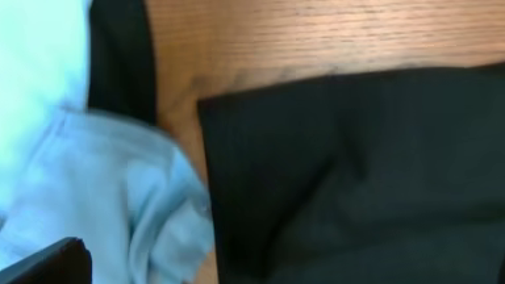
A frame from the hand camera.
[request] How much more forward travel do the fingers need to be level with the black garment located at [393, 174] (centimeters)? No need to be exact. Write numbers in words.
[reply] Eighteen centimetres.
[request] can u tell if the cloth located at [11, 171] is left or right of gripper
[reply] Left.
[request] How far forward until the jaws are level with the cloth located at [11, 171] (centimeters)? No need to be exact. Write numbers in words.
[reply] Fifteen centimetres.
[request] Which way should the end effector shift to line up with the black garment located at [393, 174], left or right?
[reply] Right.
